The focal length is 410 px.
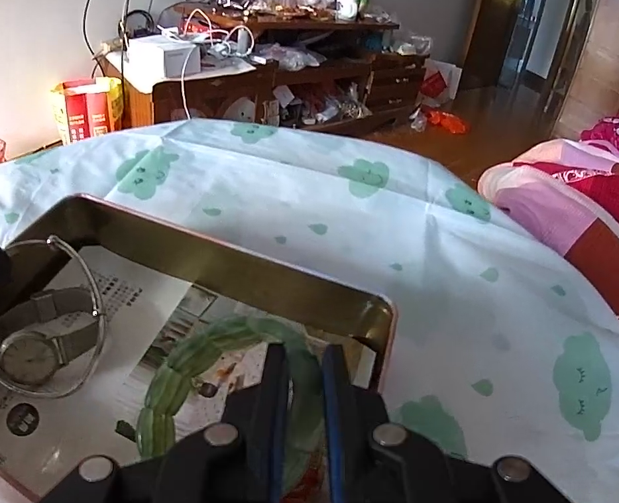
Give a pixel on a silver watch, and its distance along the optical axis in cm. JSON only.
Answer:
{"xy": [38, 352], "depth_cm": 15.5}

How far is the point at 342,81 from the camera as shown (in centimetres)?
161.2

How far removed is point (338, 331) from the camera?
0.703 feet

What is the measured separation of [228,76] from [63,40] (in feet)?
2.097

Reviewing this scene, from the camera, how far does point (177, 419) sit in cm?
16.7

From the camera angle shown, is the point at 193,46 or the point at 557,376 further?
the point at 193,46

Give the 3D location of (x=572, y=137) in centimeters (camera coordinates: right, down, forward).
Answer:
(186.7, -80.6, 236.4)

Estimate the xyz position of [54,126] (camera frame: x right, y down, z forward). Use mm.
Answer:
(-938, -465, 1237)

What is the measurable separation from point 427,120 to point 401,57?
1.644 feet

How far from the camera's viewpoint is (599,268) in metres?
0.381

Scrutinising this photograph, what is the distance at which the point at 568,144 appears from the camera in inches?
31.30

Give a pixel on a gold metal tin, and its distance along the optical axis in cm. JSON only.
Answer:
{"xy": [207, 252], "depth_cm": 20.7}

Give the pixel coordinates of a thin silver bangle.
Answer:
[94,325]

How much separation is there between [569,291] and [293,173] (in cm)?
23.7

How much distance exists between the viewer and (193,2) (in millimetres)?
1220

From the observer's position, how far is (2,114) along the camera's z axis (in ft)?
3.483

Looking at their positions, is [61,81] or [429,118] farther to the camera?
[429,118]

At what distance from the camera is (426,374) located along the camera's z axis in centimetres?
20.7

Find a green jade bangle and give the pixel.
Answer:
(187, 365)

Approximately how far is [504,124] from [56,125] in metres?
2.700

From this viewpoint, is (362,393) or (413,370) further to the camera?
(413,370)
